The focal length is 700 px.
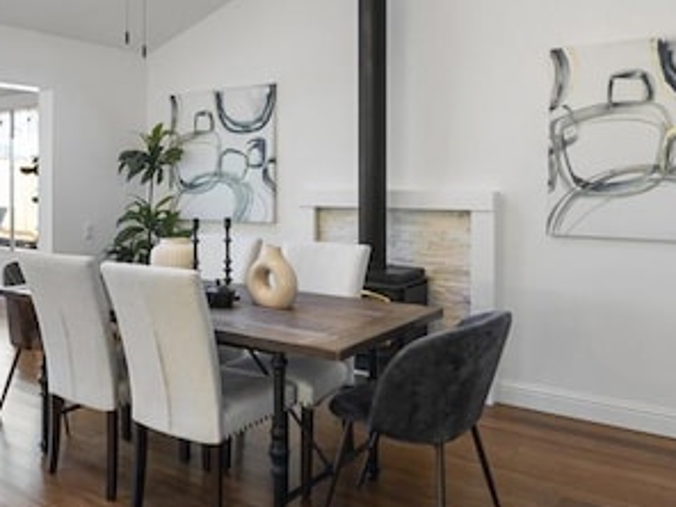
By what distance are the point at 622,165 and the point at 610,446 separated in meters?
1.44

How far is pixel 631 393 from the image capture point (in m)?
4.24

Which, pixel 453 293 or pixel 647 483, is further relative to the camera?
pixel 453 293

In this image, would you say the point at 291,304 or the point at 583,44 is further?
the point at 583,44

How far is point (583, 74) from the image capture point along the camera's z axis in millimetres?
4131

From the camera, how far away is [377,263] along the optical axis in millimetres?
4506

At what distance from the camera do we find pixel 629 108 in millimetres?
4043

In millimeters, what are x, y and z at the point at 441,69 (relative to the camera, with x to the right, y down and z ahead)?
(621, -1168, 4531)

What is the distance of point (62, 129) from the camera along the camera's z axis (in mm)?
5402

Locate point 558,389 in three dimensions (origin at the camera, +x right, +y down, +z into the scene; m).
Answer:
(1.19, 0.75, 4.41)

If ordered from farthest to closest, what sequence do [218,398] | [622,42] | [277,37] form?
1. [277,37]
2. [622,42]
3. [218,398]

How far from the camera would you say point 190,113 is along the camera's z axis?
5.69 meters

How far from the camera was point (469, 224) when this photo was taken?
14.9ft

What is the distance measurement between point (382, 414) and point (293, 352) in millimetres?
389

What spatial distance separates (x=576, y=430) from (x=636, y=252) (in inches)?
39.3

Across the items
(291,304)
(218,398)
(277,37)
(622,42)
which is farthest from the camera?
(277,37)

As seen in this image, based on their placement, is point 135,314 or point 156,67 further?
point 156,67

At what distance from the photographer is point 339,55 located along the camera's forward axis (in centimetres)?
496

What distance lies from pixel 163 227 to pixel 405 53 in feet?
7.60

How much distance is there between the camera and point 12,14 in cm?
471

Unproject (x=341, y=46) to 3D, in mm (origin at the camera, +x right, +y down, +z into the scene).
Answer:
(6, -1472, 4946)

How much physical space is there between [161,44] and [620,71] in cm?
356

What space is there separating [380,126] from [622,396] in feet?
6.52
